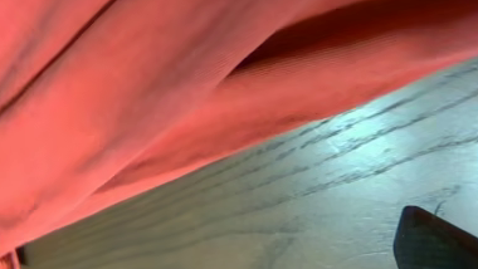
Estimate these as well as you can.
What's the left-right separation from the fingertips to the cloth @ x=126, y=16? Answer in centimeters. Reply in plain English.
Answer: It comes to 2.8 centimeters to the left.
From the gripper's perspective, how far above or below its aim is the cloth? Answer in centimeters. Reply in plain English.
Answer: Offset is 2.9 centimeters up.
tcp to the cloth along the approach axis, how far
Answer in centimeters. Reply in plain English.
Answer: About 9.6 centimeters along the axis.
